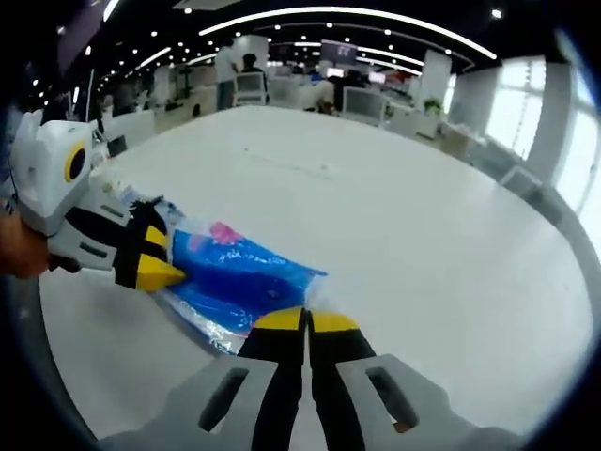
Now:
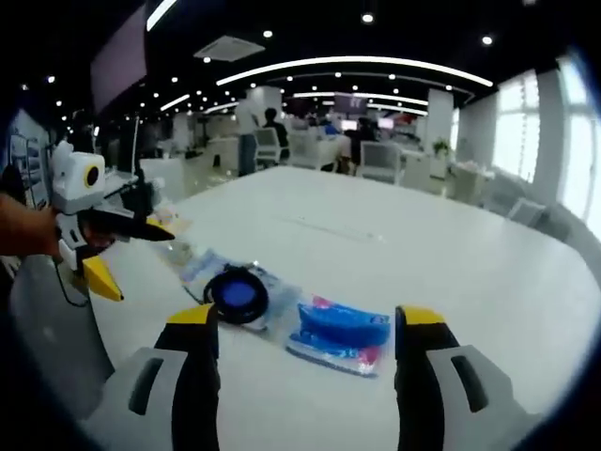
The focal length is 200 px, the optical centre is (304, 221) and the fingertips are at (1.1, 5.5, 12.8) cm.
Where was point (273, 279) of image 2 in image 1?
[180, 216]
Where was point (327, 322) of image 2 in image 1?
[208, 263]
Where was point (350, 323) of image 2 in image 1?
[244, 267]
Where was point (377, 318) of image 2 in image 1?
[291, 265]
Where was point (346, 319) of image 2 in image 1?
[240, 263]
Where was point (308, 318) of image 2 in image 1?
[185, 253]
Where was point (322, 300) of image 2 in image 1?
[229, 231]
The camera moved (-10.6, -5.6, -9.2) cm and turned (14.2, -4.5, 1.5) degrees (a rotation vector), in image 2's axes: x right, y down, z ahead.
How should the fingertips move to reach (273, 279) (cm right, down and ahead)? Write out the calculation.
Match in image 1: (180, 216)
Lens distortion: too large to triangulate
Depth by eye ≈ 34.9 cm
Right of the camera ≈ -5.6 cm
Down from the camera ≈ 10.5 cm
Offset = (right, down, depth) - fingertips = (-5.6, 10.5, 34.9) - (1.1, 5.5, 12.8) = (-6.7, 5.0, 22.1) cm
Between the fingers? no
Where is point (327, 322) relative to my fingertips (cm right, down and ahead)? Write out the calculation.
Match in image 1: (208, 263)
Lens distortion: too large to triangulate
Depth by eye ≈ 24.0 cm
Right of the camera ≈ 3.0 cm
Down from the camera ≈ 13.4 cm
Offset = (right, down, depth) - fingertips = (3.0, 13.4, 24.0) - (1.1, 5.5, 12.8) = (1.9, 7.9, 11.2) cm
Between the fingers? no
